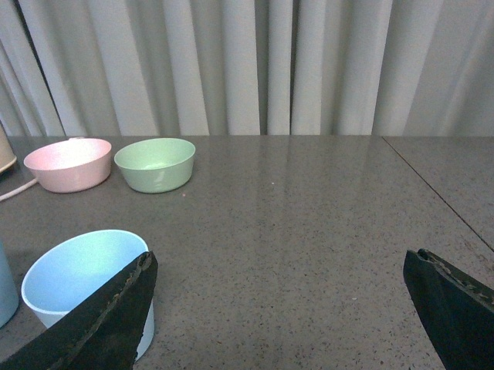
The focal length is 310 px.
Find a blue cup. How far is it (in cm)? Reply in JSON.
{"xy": [9, 297], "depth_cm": 26.4}
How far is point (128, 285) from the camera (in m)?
0.08
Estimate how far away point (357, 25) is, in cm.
55.6
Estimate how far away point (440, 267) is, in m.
0.09
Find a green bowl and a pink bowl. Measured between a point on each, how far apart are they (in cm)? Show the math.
Green bowl: at (151, 175), depth ≈ 41.6 cm
Pink bowl: at (57, 173), depth ≈ 41.9 cm
Gap across the image ≈ 13.2 cm
Depth gap = 41.9 - 41.6 = 0.3 cm
Straight-line distance = sqrt(gap across the image^2 + depth gap^2) = sqrt(13.2^2 + 0.3^2) = 13.2 cm
